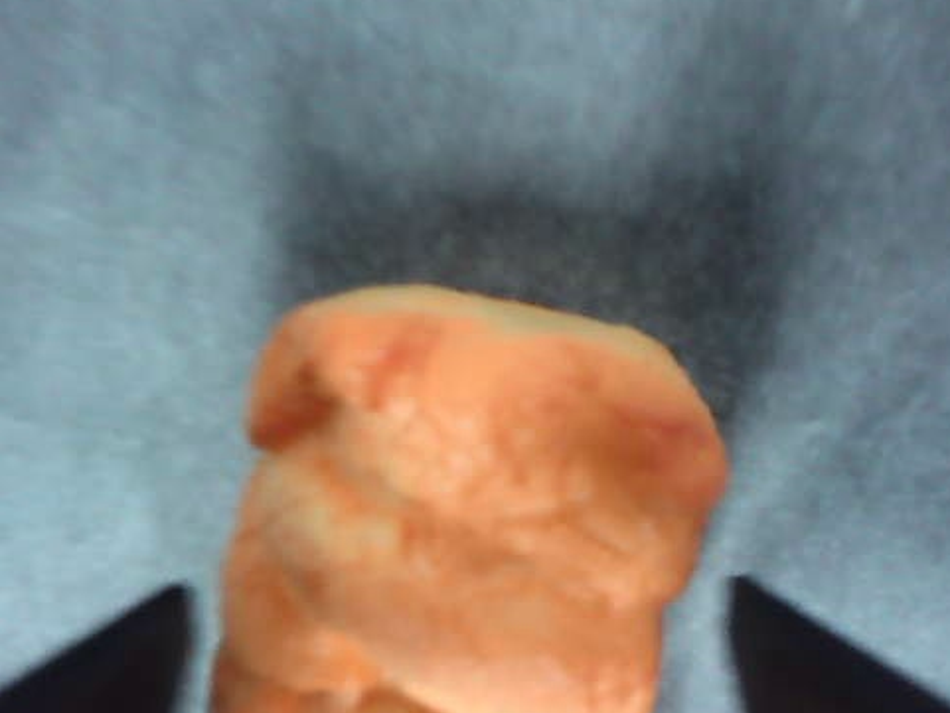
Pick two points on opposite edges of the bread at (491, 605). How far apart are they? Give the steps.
Physical size ≈ 4.8 cm
Opposite edges: (225, 565), (662, 631)
Size in the image = √((662 - 225)² + (631 - 565)²) = 442 px
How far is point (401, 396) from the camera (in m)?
0.087
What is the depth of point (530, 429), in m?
0.085
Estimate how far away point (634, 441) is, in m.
0.089
